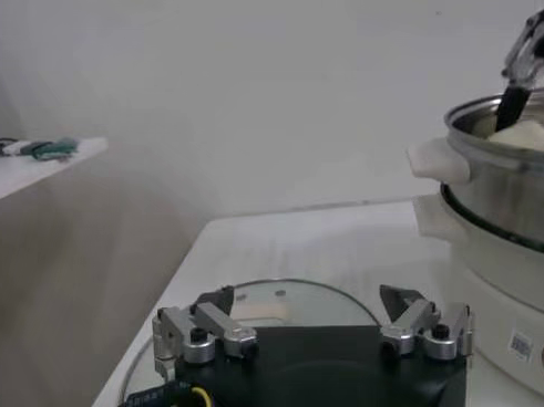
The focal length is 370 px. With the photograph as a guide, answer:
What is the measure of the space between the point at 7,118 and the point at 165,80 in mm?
338

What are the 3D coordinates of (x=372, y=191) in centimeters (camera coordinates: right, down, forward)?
(20.0, -2.3, 71.1)

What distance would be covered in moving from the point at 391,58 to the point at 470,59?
0.429 feet

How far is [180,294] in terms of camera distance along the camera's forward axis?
0.534 m

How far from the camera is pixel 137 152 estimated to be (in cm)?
73.3

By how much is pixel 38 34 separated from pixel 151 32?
0.680 feet

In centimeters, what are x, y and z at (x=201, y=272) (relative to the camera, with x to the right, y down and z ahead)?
(-11.2, 11.0, 58.2)

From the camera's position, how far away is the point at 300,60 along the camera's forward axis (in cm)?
62.8

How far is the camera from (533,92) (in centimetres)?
41.1

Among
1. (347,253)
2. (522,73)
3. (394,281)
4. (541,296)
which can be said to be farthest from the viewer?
(347,253)

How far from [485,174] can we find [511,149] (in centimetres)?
3.5

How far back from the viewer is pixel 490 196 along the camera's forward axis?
28.1cm

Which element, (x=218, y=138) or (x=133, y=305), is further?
(x=133, y=305)

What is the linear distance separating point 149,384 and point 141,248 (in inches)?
18.48

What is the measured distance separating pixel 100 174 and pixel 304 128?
1.401 feet

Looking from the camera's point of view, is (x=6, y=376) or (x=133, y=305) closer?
(x=133, y=305)

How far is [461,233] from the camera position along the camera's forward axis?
0.318 metres

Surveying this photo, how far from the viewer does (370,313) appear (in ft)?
1.384

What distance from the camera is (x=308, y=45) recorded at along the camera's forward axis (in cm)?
61.7

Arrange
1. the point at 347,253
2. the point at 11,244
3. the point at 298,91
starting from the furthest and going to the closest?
the point at 11,244 > the point at 298,91 > the point at 347,253

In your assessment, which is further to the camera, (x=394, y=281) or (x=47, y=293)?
(x=47, y=293)

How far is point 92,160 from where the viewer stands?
0.751 meters

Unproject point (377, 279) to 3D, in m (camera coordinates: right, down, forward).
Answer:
(0.144, 0.104, 0.490)
